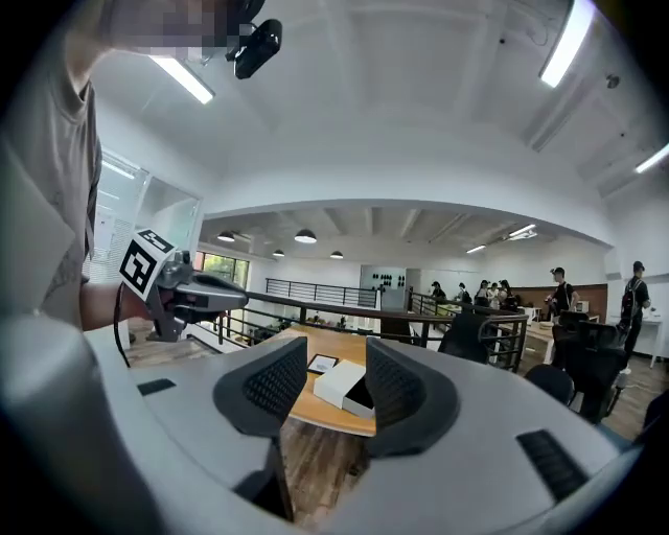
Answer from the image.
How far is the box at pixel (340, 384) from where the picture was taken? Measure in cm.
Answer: approximately 57.6 cm
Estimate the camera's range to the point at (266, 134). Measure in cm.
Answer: approximately 206.7 cm
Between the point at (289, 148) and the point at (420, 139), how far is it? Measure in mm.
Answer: approximately 1805 mm
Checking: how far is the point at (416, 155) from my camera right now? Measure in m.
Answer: approximately 1.512 m
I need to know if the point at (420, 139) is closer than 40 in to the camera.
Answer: no
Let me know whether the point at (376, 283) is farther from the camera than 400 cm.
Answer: yes
